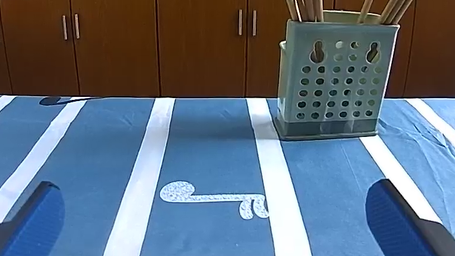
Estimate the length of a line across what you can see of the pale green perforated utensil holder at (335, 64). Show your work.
Real size ~ 15.9 cm
Edges: (332, 137), (341, 11)
Apparent size = sqrt((341 - 332)**2 + (137 - 11)**2) = 126 px
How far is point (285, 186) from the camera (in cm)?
34.7
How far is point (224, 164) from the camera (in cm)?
38.5
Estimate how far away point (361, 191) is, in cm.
33.5
